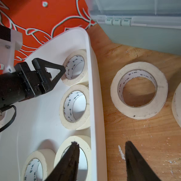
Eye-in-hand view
I need the approach-axis distance from the fingertips to the white screwed bracket at pixel [5, 42]. Reply in plain English.
0.180 m.

what sideways move puts the gripper in line with the white screwed bracket at pixel [5, 42]? Reply in plain English.
Looks like 0.213 m to the left.

Teleop check: in the wrist view, should I jog up or down to line up with the white screwed bracket at pixel [5, 42], and how far? Reply in plain English.
Shift 0.072 m up to line up.

